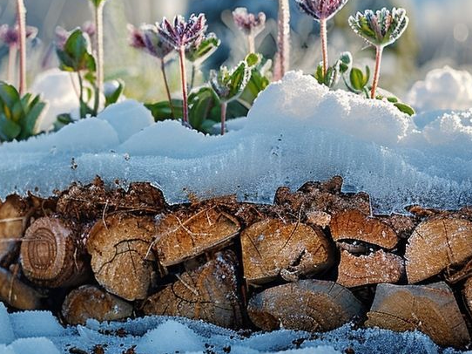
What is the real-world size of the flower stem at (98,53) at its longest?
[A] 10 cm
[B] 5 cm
[A]

